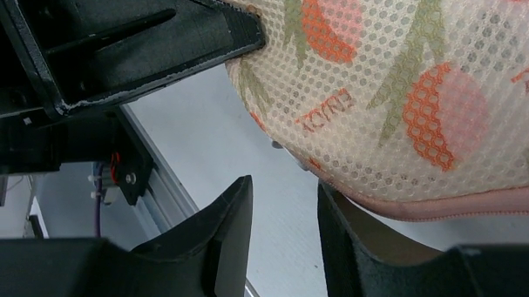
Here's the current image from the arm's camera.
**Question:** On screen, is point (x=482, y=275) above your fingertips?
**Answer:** No.

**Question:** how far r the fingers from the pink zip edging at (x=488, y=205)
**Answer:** 7.8 centimeters.

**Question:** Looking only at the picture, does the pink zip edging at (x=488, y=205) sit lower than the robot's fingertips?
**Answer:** Yes.

